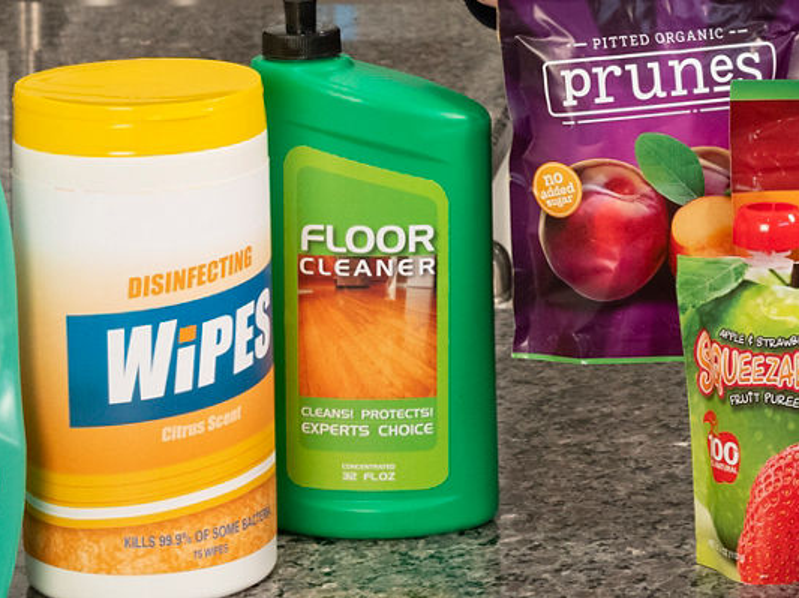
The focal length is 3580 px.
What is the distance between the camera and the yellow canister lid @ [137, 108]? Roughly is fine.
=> The camera is 1.5 m from the yellow canister lid @ [137, 108].
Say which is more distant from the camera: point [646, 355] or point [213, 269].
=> Point [646, 355].
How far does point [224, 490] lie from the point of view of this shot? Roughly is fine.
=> 1.5 m or so.
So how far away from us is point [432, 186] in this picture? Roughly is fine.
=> Somewhere near 1.6 m.
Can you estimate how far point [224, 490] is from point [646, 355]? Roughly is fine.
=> approx 0.3 m
